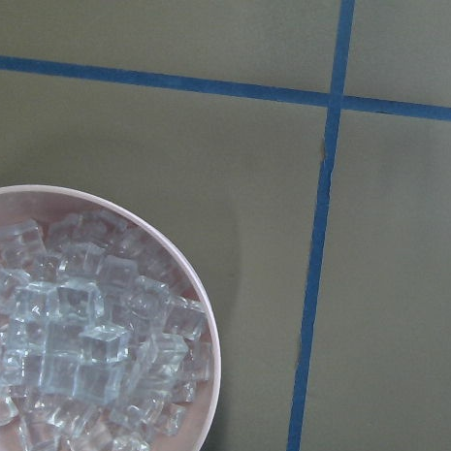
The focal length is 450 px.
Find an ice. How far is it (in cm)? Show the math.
Pixel: (104, 341)
Edges: (81, 343), (127, 343)
Apparent span = 127 − 81 = 46 px
Real span ≈ 3.0 cm
Distance from the camera = focal length × real span / apparent span = 450 × 3.0 / 46 = 29.3 cm
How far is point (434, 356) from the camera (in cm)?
34.9
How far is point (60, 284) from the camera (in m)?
0.287
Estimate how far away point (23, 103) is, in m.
0.335
